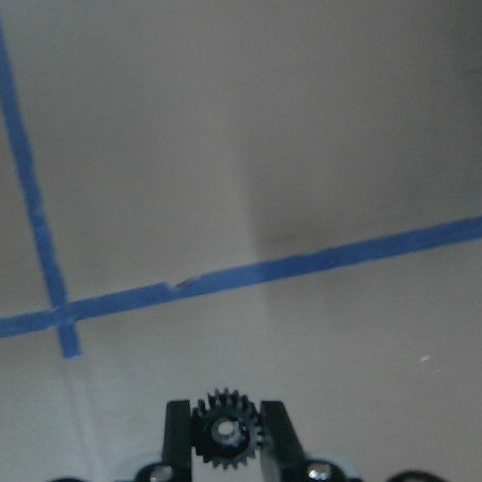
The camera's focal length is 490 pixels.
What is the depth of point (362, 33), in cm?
22.1
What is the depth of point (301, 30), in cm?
22.3
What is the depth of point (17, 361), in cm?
24.8
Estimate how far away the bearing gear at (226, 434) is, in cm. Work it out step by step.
Physical span ≈ 2.3 cm
Opposite edges: (226, 389), (226, 467)
Span in pixels = 467 - 389 = 78 px
Distance = focal length · physical span / span in pixels = 490 · 2.3 / 78 = 14.4 cm
